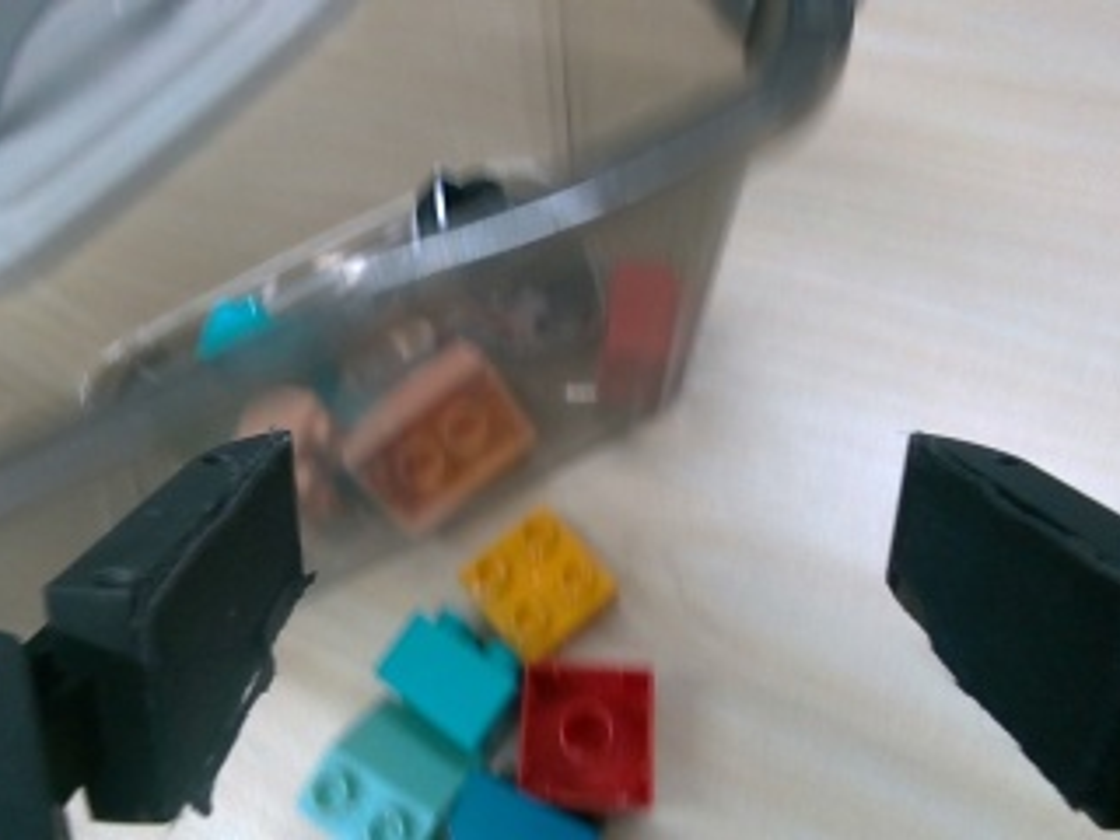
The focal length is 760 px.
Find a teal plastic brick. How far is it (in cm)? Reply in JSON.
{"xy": [449, 673], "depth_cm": 18.4}
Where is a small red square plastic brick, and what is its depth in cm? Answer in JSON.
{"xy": [586, 701], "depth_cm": 18.7}
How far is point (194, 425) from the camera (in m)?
0.110
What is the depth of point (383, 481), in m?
0.183
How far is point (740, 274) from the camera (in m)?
0.262
